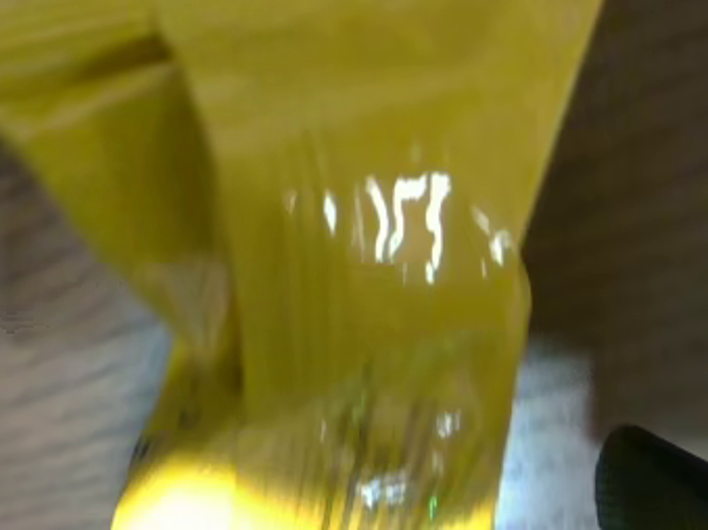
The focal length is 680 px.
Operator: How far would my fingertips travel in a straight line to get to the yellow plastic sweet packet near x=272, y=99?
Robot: approximately 6.0 centimeters
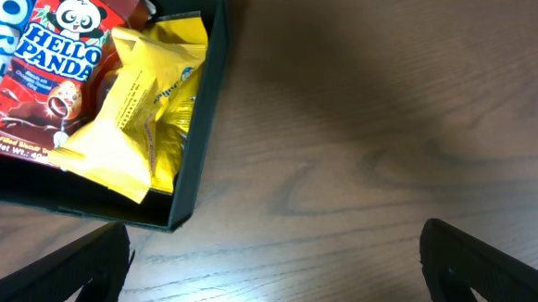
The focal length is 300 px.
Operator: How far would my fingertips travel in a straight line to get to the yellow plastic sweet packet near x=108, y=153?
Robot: approximately 14.4 centimeters
